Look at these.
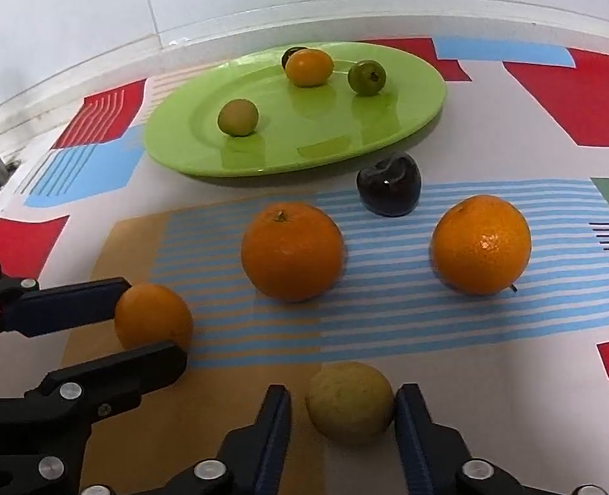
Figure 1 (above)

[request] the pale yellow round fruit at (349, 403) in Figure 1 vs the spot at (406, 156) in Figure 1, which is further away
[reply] the spot at (406, 156) in Figure 1
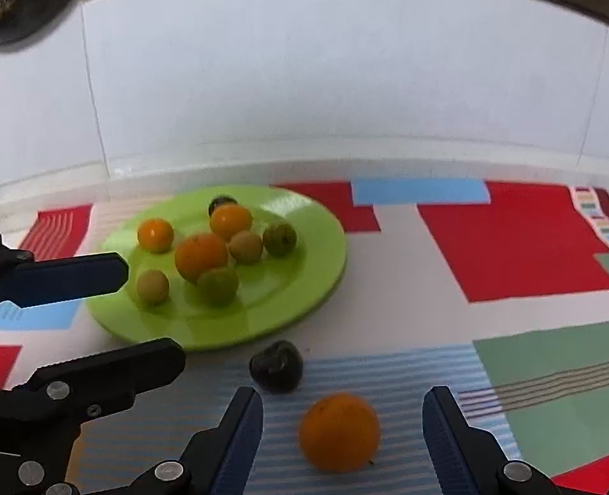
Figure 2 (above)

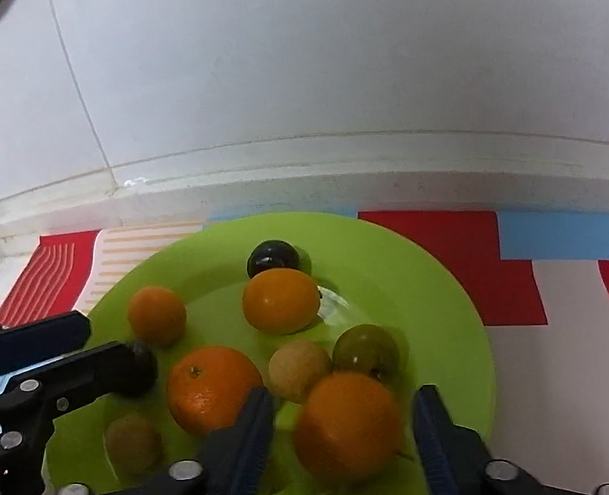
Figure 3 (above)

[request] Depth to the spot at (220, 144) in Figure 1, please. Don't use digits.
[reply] twenty-five centimetres
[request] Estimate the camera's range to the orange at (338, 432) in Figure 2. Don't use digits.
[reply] sixteen centimetres
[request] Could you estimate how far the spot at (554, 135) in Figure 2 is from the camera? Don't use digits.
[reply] forty centimetres
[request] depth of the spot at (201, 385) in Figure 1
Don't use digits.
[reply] fourteen centimetres
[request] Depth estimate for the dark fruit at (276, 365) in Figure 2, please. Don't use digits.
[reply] twenty-one centimetres
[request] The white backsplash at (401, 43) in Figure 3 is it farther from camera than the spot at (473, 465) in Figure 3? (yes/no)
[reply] yes
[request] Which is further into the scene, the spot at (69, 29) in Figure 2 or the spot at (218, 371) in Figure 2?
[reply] the spot at (69, 29) in Figure 2
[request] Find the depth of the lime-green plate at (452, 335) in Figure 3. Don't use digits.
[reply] sixteen centimetres
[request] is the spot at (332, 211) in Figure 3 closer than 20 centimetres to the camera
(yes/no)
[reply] no
